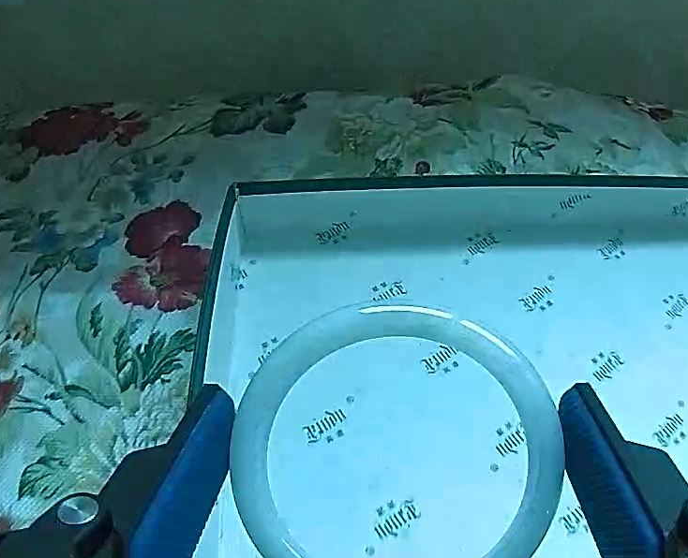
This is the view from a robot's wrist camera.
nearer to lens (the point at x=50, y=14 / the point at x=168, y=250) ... the point at x=168, y=250
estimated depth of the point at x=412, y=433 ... 0.229 metres
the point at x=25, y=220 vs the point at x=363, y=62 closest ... the point at x=25, y=220
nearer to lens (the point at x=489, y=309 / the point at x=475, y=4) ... the point at x=489, y=309
